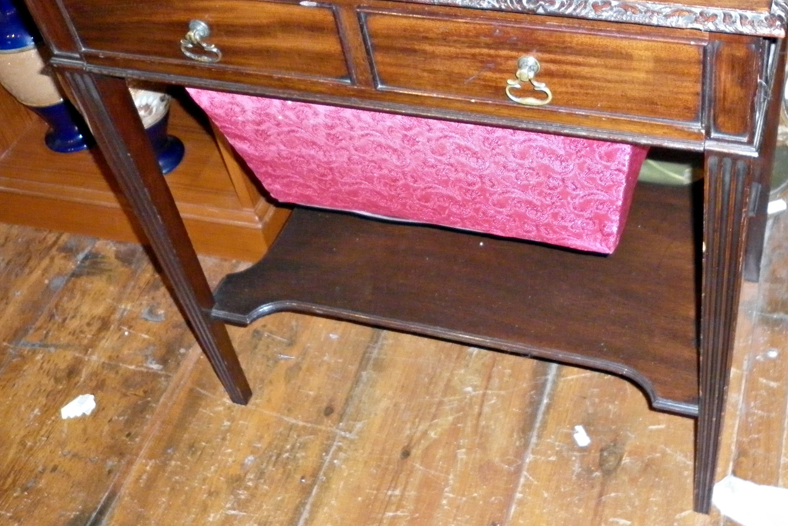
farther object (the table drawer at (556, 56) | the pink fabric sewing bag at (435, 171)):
pink fabric sewing bag
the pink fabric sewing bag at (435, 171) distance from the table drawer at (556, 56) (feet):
1
